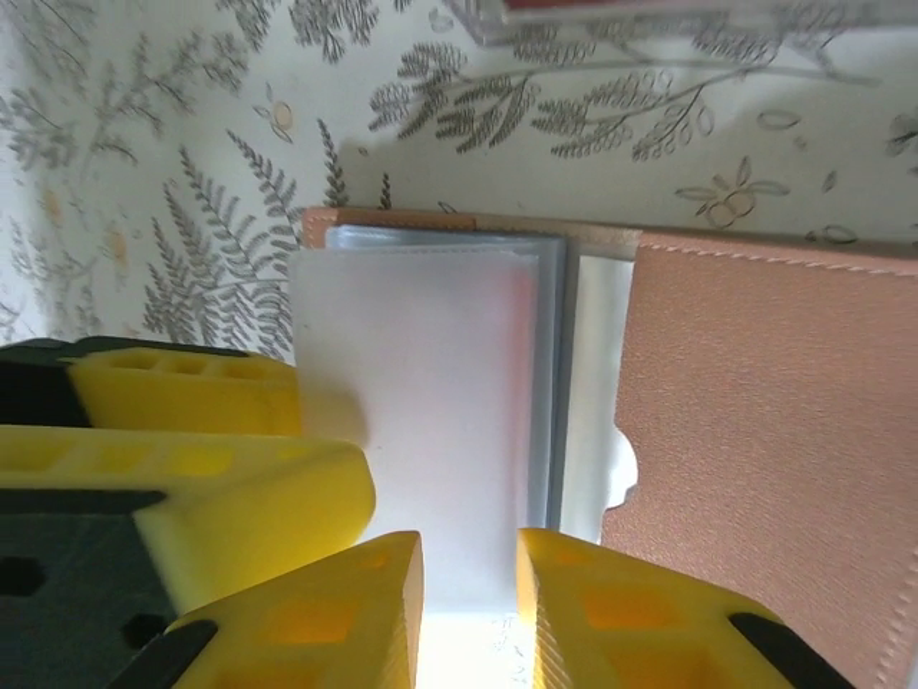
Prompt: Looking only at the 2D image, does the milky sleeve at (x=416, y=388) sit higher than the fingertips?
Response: yes

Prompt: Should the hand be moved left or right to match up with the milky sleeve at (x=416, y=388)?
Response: left

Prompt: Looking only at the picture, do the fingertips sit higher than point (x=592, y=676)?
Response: yes

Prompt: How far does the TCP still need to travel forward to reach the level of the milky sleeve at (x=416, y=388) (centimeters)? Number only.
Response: 4.2

